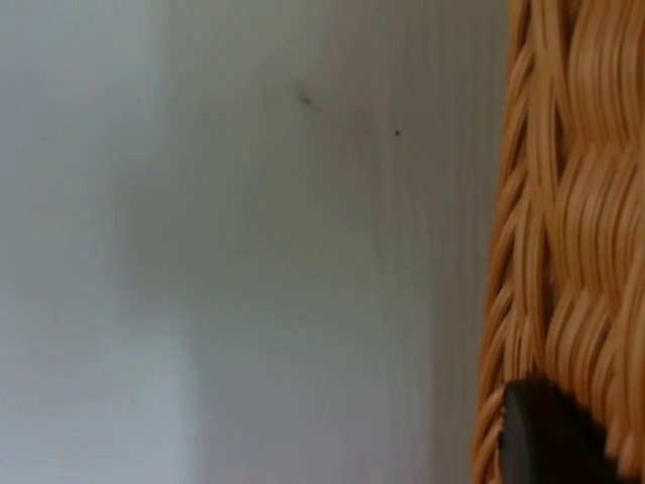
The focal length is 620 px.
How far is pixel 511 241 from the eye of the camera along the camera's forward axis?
0.429ft

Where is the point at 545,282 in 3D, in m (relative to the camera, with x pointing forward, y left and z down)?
(0.122, -0.043, 0.006)

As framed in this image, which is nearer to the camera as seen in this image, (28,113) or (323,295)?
(28,113)

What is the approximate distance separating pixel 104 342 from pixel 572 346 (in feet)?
0.327

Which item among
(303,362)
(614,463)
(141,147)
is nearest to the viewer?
(614,463)

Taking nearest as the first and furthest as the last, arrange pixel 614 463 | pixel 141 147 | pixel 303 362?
pixel 614 463 < pixel 141 147 < pixel 303 362

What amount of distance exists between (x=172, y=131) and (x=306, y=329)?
6.3cm

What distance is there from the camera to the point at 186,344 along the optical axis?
0.497 feet

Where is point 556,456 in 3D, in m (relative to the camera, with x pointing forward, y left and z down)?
(0.108, -0.040, 0.035)

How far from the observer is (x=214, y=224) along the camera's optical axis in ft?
0.488

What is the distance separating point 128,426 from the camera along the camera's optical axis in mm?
148

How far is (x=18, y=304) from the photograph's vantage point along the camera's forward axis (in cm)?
13.1

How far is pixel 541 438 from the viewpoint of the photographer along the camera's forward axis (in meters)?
0.110

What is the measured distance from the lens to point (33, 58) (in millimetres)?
124

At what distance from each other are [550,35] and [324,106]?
59mm

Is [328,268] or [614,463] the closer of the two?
[614,463]

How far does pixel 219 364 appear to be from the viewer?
157mm

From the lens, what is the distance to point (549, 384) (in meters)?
0.122

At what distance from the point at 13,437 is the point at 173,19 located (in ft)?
0.319

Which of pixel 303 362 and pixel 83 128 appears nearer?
pixel 83 128

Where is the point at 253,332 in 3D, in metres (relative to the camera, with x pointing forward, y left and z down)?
(0.160, 0.019, 0.020)

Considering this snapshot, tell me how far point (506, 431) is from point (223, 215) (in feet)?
0.261

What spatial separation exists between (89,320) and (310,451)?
2.89 inches
